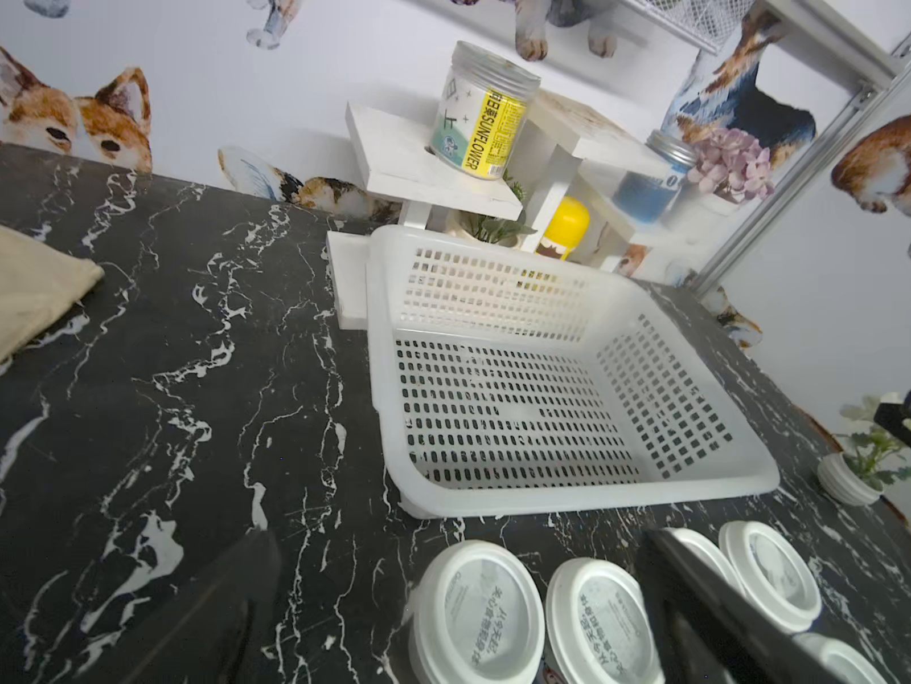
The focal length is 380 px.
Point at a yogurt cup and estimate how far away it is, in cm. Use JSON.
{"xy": [477, 611], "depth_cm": 20.6}
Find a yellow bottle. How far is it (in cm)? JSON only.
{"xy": [561, 238], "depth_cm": 50.6}
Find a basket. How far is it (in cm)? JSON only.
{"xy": [549, 400], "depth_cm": 42.6}
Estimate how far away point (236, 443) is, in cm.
28.5
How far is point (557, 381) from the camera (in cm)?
45.3
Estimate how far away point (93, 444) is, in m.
0.252
